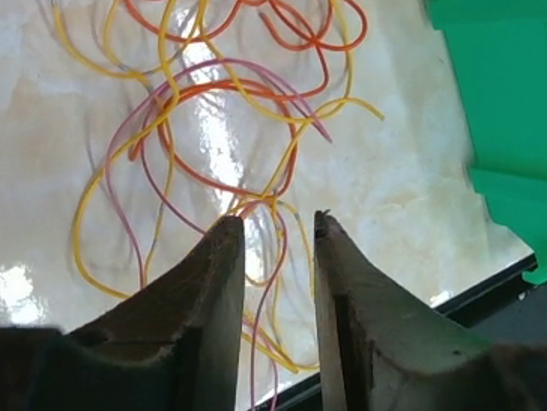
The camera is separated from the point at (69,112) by 21 centimetres.
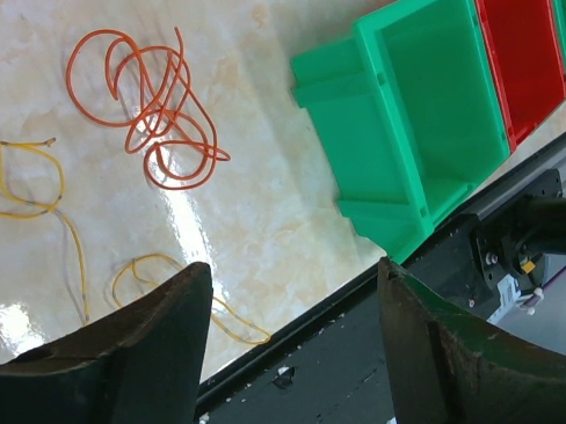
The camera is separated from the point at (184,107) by 27 centimetres.
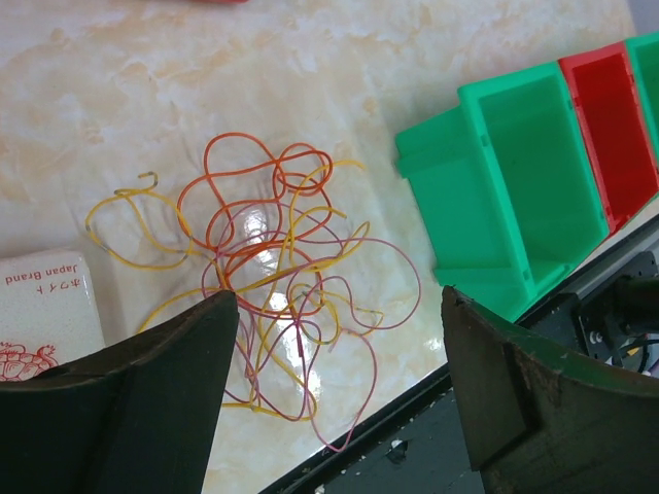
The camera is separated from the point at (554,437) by 7 centimetres.
